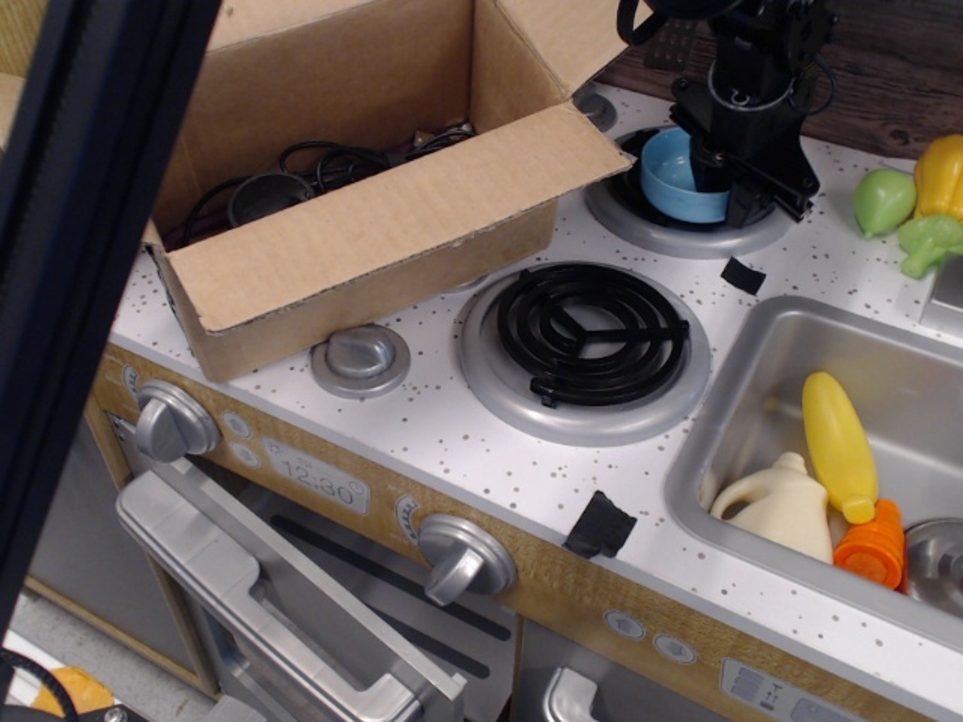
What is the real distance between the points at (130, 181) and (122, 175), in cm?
0.2
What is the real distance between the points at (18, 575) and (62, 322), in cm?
5.8
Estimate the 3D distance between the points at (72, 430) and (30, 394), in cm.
1.5
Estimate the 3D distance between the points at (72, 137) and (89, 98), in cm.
0.7
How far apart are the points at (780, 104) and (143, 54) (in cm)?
36.1
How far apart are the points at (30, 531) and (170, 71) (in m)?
0.096
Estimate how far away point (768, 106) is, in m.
0.441
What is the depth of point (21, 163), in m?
0.162
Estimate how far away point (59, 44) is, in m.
0.157
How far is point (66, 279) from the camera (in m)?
0.164
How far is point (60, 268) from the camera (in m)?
0.162
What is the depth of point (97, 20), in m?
0.153
